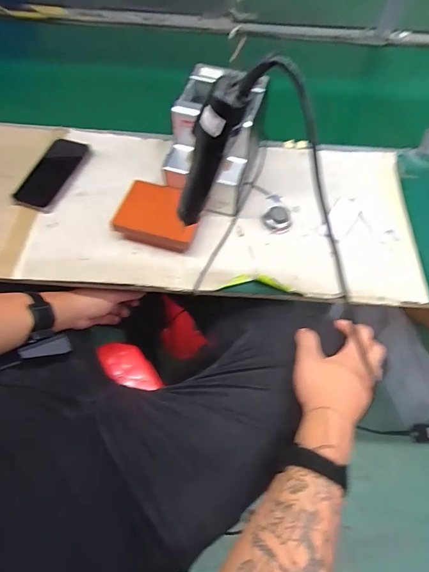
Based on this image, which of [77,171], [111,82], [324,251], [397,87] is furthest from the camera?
[111,82]

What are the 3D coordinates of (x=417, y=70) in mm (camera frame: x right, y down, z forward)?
(468, -500, 888)

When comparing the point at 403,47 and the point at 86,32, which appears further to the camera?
the point at 86,32

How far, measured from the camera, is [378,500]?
1119mm

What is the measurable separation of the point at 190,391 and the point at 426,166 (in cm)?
61.6

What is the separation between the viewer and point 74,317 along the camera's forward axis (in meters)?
0.624

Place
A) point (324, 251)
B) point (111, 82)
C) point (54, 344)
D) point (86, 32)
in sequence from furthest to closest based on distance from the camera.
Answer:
point (86, 32), point (111, 82), point (324, 251), point (54, 344)

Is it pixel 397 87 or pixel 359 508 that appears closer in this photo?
pixel 397 87

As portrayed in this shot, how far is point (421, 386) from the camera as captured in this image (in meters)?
1.250

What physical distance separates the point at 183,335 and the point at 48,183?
66.5 centimetres

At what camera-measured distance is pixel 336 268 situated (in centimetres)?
61.2

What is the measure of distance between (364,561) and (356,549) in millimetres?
36

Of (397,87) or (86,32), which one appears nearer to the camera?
(397,87)

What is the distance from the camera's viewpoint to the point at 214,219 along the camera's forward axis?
66.7cm

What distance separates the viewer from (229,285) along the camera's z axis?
0.584m

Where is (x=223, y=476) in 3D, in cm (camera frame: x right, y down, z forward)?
(1.1, 22.2, 44.6)

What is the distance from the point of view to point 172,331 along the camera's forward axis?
1237mm

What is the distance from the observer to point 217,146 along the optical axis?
351mm

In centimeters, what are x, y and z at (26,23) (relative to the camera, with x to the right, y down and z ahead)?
(-54.5, -76.2, 110.5)

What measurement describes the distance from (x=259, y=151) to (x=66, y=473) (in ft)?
2.038

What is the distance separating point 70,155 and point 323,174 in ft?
1.579

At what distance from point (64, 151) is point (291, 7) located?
96.5 centimetres

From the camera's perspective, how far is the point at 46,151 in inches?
29.95
